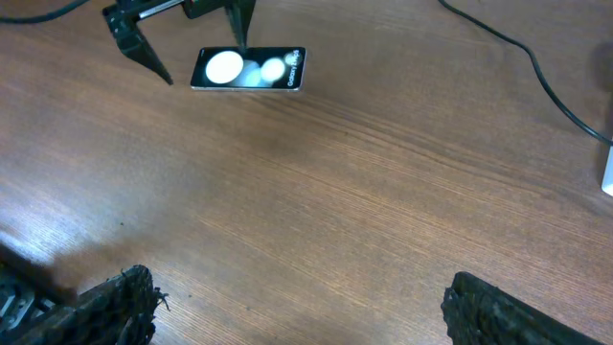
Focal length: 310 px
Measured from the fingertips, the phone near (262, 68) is 39.9 cm away.
